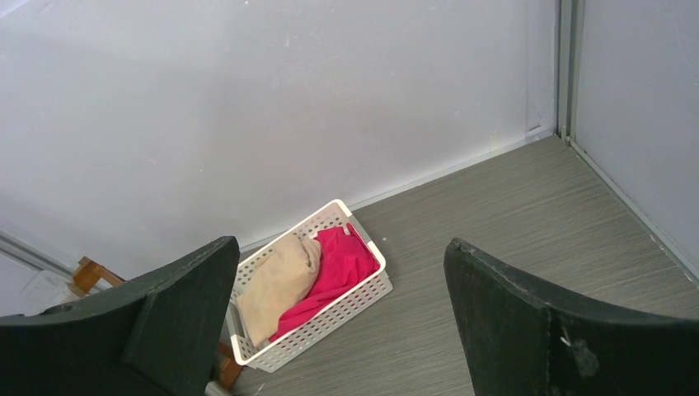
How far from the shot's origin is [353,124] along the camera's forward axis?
0.688 meters

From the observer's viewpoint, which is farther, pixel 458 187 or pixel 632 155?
pixel 458 187

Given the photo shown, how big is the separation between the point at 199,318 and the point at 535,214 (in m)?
0.639

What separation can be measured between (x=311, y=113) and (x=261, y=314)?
1.219 feet

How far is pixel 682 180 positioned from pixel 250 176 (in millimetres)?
706

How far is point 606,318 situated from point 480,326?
48 millimetres

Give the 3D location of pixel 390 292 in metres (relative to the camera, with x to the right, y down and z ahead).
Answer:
(0.081, 0.162, 0.641)

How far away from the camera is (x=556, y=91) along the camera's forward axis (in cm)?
67.4

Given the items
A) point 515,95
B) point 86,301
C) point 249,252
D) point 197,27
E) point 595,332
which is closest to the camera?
point 595,332

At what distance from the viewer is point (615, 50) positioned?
506 millimetres

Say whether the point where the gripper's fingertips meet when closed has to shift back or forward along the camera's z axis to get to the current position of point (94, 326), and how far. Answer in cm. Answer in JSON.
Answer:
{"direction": "back", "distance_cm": 8.3}

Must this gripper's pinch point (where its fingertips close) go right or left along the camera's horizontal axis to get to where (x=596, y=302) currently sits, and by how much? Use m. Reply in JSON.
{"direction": "right", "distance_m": 0.061}

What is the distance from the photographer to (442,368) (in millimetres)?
529

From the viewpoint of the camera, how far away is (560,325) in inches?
2.74

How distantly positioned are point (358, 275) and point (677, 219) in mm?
474

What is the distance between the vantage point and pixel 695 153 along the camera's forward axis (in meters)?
0.435

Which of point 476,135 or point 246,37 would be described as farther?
point 476,135

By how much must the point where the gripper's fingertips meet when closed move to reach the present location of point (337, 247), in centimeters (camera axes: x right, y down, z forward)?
(-1.1, 6.5, 50.5)

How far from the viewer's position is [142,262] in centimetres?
90.3

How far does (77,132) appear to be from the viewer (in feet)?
2.090

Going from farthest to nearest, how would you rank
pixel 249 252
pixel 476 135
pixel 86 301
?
1. pixel 249 252
2. pixel 476 135
3. pixel 86 301

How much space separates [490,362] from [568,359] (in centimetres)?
3.9

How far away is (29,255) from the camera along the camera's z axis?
0.813 m

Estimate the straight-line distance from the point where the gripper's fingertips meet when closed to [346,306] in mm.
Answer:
480

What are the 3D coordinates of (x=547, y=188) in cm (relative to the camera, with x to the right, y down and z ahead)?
(37.0, -2.5, 64.7)

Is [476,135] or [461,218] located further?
[476,135]

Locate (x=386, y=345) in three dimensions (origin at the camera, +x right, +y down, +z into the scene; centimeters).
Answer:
(6.7, 23.4, 58.4)
